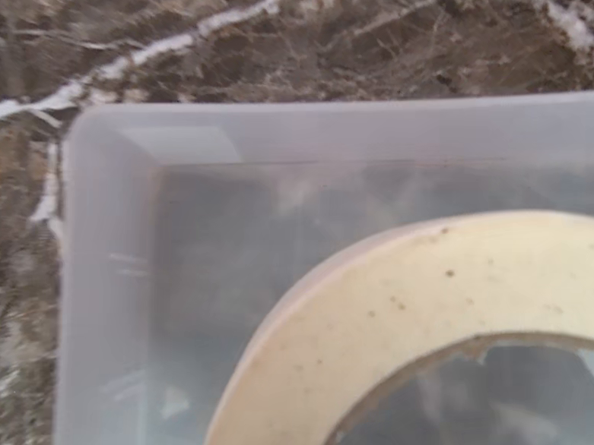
**Question:** What is the distance between the camera and point (x=309, y=227)? Use a full sentence.
**Answer:** From where the picture was taken, point (x=309, y=227) is about 17.6 centimetres away.

**Question:** does point (x=233, y=159) exceed 30 centimetres in distance from the camera
**Answer:** No.

**Question:** Estimate, in the real 3D scene, the distance from point (x=562, y=190) to point (x=419, y=284). Tell me briefly.
**Answer:** Point (x=562, y=190) and point (x=419, y=284) sit about 11.0 centimetres from each other.

**Question:** Say how far point (x=39, y=43) is from point (x=309, y=227). Tell me briefly.
**Answer:** The distance separating point (x=39, y=43) and point (x=309, y=227) is roughly 12.6 centimetres.

**Question:** Which sits in front relative to the camera, point (x=419, y=284) or point (x=207, y=177)? Use a full sentence.
**Answer:** Between point (x=419, y=284) and point (x=207, y=177), the lens is nearest to point (x=419, y=284).

**Question:** What is the depth value of point (x=39, y=43)? Use a full sentence.
**Answer:** As far as I can tell, point (x=39, y=43) is 19.3 centimetres from the camera.

**Question:** What depth does the camera see point (x=562, y=190) at? Tell me briefly.
**Answer:** In camera coordinates, point (x=562, y=190) has a depth of 16.9 centimetres.

